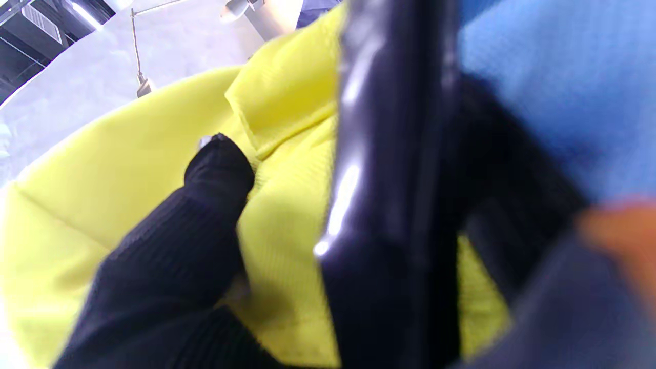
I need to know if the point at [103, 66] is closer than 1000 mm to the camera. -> yes
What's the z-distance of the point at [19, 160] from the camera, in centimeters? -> 66.6
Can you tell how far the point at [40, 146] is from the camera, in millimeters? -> 669
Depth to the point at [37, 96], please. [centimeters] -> 69.6
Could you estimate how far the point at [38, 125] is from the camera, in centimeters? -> 68.1
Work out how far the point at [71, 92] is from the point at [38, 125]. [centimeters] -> 11.4
